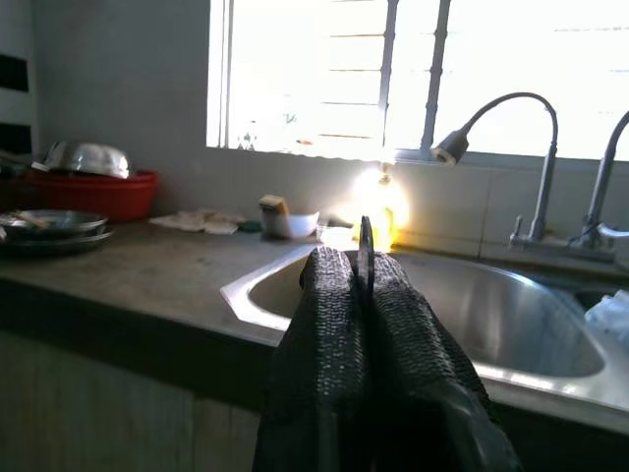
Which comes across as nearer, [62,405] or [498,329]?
[62,405]

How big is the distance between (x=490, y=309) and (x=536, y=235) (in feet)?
0.52

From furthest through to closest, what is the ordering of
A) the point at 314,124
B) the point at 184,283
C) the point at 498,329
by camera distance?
1. the point at 314,124
2. the point at 498,329
3. the point at 184,283

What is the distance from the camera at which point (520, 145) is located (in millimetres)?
867

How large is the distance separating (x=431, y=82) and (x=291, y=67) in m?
0.35

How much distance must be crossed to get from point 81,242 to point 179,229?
0.833ft

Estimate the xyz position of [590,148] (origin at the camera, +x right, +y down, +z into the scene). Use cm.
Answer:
(57.5, -17.2, 82.7)

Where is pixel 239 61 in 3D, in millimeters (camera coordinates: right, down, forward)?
(-195, -448, 1052)

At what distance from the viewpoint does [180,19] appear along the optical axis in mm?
1020

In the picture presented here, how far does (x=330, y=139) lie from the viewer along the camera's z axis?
3.310 ft

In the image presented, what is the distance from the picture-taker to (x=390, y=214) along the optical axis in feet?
2.77

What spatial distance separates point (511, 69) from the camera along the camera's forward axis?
85.2 centimetres

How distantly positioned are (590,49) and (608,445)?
0.81 meters

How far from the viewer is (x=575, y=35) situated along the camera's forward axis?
31.90 inches

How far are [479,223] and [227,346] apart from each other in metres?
0.64

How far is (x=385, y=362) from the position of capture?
0.204 feet

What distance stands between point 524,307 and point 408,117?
19.39 inches

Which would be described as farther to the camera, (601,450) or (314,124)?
(314,124)

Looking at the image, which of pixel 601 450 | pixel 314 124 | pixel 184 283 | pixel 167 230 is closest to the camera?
pixel 601 450

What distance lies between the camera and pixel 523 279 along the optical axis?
28.41 inches

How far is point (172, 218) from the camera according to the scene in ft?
3.21

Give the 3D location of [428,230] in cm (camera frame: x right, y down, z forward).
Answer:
(25.4, -0.2, 88.7)

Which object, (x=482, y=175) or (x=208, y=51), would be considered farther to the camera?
(x=208, y=51)
